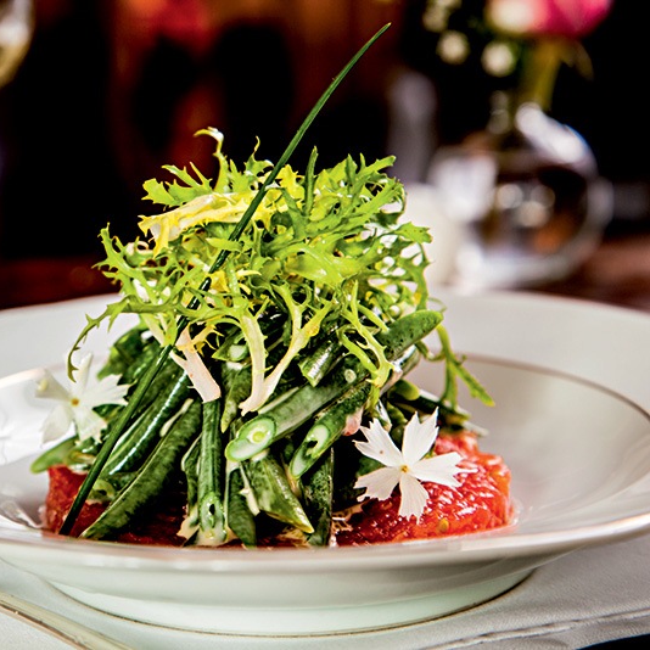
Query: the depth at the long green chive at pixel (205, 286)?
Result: about 389mm
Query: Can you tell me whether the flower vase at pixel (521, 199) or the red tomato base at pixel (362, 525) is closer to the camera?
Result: the red tomato base
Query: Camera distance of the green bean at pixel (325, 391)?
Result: about 385mm
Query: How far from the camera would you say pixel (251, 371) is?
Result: about 390mm
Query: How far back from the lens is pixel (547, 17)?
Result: about 739mm
